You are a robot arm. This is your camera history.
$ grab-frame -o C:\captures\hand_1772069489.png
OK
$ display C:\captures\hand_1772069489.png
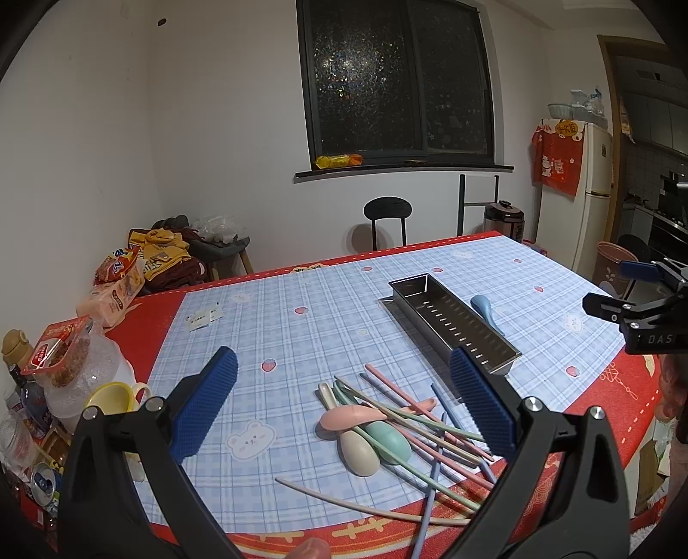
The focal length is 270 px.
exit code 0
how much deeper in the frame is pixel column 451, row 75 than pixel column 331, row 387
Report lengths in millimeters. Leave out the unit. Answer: 978
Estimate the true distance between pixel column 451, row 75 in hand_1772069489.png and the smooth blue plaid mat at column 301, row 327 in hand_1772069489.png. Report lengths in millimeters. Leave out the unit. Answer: 1897
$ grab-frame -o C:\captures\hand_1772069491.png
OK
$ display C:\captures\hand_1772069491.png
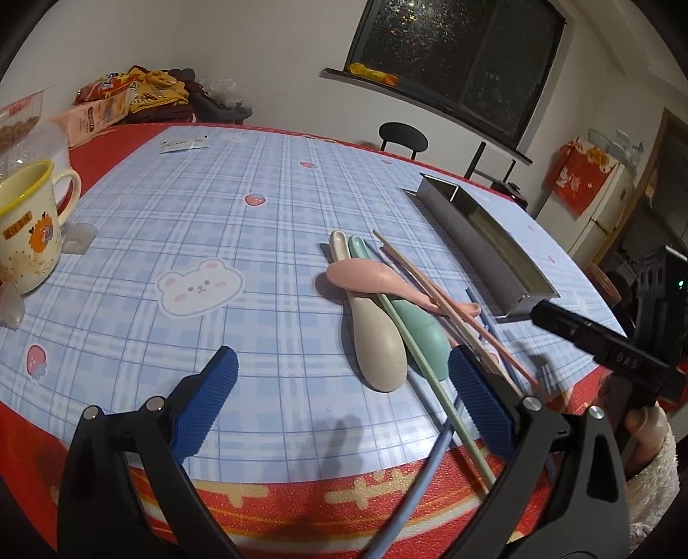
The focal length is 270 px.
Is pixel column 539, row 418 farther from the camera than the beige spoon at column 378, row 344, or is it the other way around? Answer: beige spoon at column 378, row 344
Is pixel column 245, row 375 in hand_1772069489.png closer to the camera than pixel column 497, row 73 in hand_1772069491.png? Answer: yep
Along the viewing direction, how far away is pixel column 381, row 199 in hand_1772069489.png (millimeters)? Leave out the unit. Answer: 1308
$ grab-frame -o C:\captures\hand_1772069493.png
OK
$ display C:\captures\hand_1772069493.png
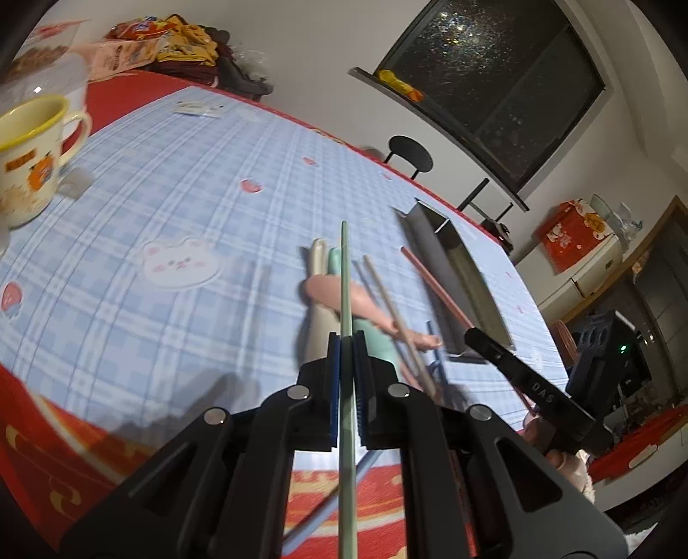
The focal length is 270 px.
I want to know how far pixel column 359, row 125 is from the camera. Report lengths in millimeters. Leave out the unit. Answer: 1197
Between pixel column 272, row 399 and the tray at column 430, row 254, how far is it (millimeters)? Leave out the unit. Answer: 346
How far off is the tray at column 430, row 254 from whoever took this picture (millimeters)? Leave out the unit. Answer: 377
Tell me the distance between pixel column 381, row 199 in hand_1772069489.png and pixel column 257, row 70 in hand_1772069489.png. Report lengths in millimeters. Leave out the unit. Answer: 968
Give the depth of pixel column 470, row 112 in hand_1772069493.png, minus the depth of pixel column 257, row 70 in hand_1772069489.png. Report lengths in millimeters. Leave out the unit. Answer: 235
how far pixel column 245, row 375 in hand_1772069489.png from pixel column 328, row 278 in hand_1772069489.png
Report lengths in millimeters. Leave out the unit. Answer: 336
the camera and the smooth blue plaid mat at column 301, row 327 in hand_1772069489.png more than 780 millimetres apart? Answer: nope
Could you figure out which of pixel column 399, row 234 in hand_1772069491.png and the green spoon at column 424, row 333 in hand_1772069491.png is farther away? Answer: pixel column 399, row 234 in hand_1772069491.png
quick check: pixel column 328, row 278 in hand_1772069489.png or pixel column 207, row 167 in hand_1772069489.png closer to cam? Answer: pixel column 328, row 278 in hand_1772069489.png
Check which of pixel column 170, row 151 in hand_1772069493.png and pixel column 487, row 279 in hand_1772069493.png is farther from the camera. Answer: pixel column 487, row 279 in hand_1772069493.png
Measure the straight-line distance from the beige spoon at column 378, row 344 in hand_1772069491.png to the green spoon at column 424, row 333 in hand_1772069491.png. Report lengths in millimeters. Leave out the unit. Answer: 38
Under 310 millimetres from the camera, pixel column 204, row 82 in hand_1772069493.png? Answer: nope
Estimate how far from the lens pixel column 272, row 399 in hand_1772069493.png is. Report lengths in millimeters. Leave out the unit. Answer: 73
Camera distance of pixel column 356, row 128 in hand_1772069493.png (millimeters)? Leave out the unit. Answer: 1212
